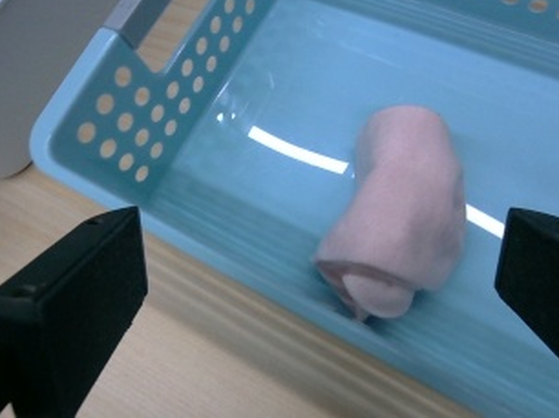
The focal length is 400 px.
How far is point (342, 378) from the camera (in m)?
0.193
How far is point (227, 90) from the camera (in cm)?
24.6
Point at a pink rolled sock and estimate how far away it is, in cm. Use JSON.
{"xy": [400, 219], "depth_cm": 16.0}
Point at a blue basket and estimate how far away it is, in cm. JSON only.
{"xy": [126, 117], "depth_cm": 18.8}
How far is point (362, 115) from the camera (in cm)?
23.1
